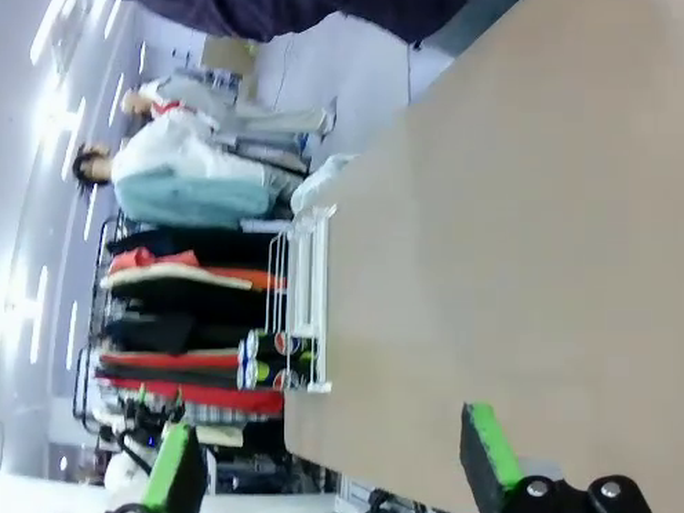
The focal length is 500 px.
Which of the spot at (436, 122) and the spot at (652, 61) is at the greater distance from the camera?

The spot at (436, 122).

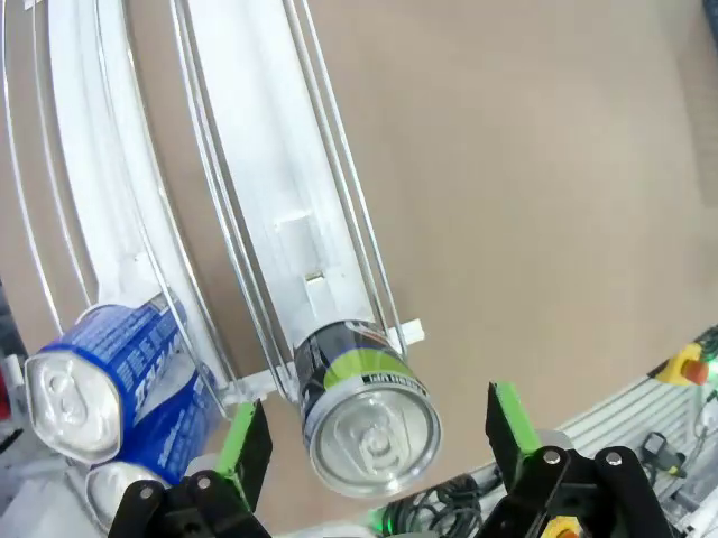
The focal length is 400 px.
Which of the dispenser at (257, 168) and the green-based black can at (365, 409) is at the greater distance from the camera?

The dispenser.

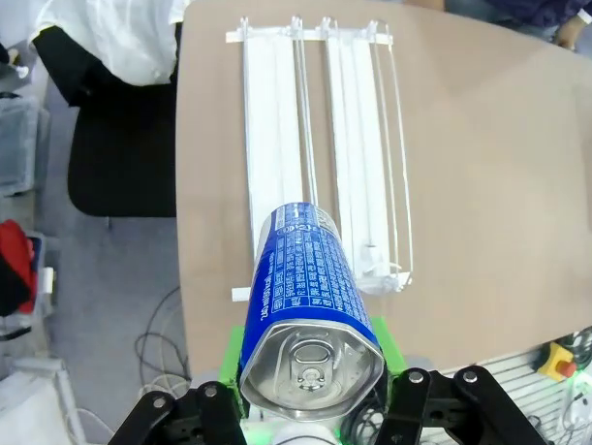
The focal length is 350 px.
Which of the white dispenser at (319, 138) and the blue can at (309, 302) is at the greater distance from the camera?

The white dispenser.

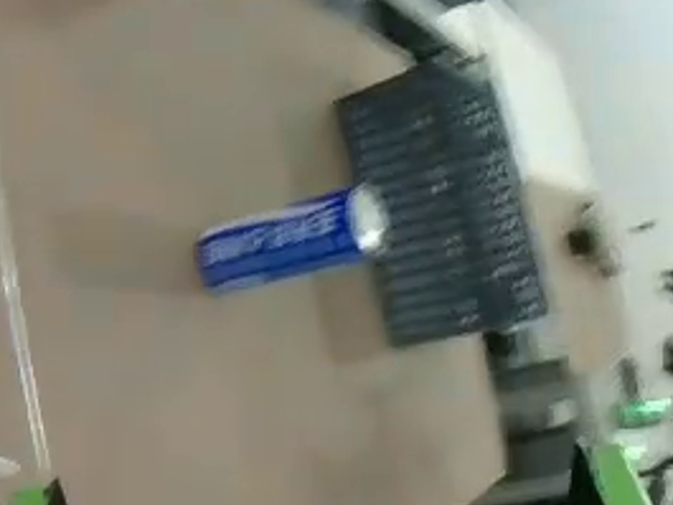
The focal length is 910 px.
Which of the spot at (661, 90) and the spot at (267, 252) is at the greater distance from the camera?

The spot at (661, 90).

